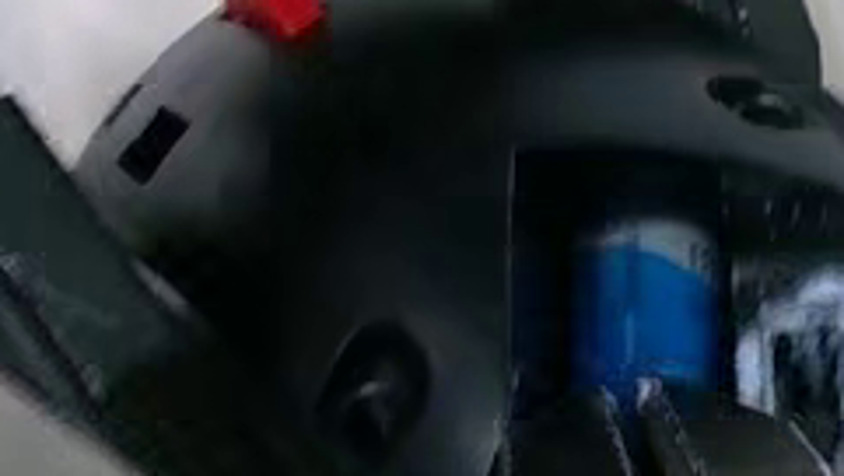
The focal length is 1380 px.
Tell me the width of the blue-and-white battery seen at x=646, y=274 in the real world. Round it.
around 1 cm

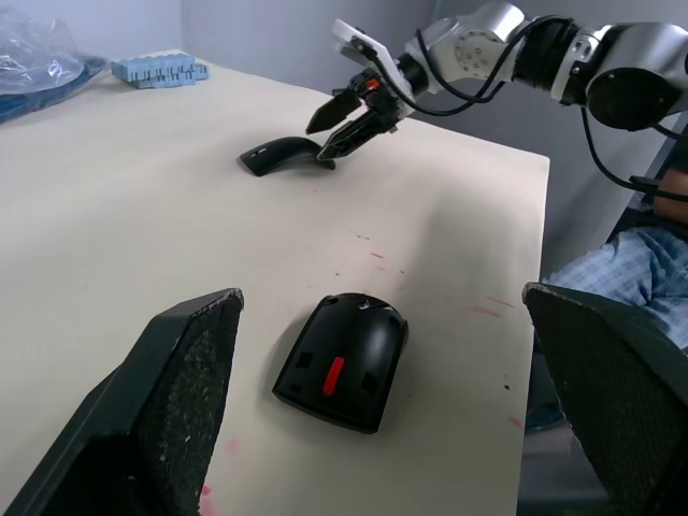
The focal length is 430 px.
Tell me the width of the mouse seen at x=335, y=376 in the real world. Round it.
around 6 cm

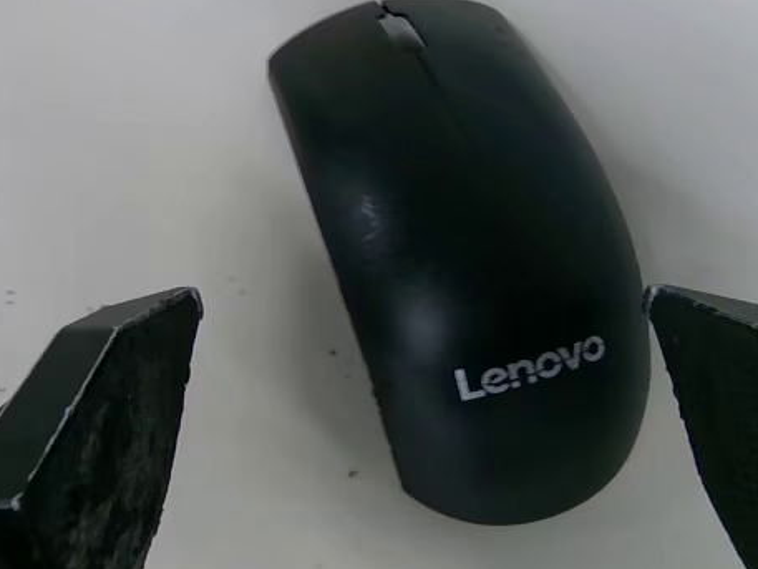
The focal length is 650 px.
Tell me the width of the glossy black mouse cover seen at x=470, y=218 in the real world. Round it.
around 5 cm

